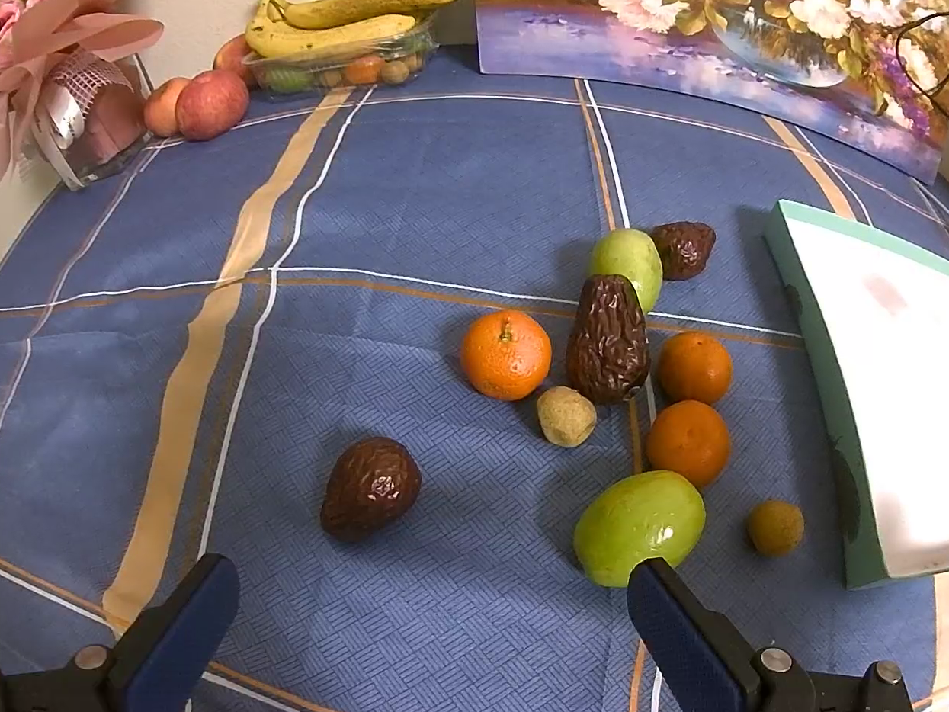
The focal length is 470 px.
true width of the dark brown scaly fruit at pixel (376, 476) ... 4.2cm
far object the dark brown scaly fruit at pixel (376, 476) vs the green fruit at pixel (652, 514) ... the dark brown scaly fruit
